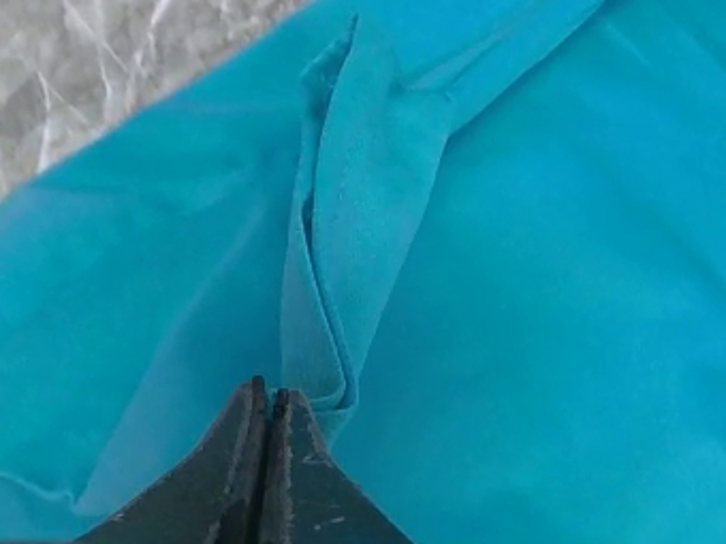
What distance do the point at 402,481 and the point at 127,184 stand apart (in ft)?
0.45

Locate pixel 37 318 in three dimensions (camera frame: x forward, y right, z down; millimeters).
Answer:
(259, -104, 15)

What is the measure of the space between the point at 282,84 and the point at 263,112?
0.043ft

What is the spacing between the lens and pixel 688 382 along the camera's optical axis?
1.077 ft

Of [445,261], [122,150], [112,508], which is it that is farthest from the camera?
[445,261]

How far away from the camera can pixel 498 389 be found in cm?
30.3

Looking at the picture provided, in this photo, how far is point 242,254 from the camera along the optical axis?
27.5 cm

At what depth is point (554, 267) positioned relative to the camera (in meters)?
0.32

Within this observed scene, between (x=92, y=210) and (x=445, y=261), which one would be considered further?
(x=445, y=261)

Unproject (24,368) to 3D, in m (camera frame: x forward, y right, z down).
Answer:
(0.255, -0.106, 0.030)

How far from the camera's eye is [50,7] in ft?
0.91

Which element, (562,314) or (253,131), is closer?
(253,131)

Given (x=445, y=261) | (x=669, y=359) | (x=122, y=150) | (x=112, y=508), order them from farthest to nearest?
(x=669, y=359) → (x=445, y=261) → (x=122, y=150) → (x=112, y=508)

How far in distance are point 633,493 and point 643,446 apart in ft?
0.06

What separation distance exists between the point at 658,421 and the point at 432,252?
4.32 inches

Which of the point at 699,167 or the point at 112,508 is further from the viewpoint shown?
the point at 699,167

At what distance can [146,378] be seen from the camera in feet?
0.87

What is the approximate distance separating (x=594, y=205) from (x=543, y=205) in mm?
22

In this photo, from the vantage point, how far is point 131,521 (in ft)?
0.28

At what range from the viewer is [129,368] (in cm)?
26.5

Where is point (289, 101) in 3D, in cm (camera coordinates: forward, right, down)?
(29.2, -2.6, -5.9)

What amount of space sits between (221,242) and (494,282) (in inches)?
3.96

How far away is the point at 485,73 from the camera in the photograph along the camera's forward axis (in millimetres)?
311
